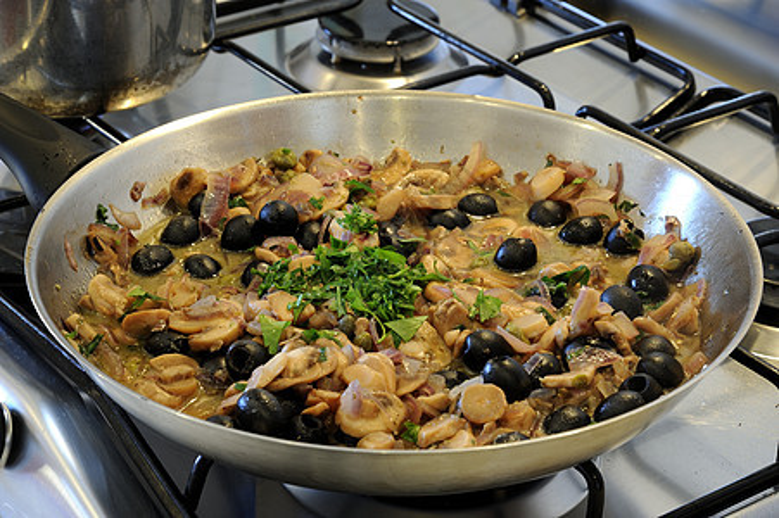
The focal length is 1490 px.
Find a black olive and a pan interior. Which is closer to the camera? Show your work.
Black olive: at (508, 377), depth ≈ 52.3 cm
Pan interior: at (425, 144), depth ≈ 66.4 cm
Depths: 52.3 < 66.4
Closer to the camera: black olive
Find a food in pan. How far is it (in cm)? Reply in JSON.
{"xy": [391, 299], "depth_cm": 56.8}
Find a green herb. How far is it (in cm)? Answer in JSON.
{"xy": [353, 282], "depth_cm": 57.2}
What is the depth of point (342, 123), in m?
0.656
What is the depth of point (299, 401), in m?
0.517
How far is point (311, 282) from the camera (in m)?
0.579
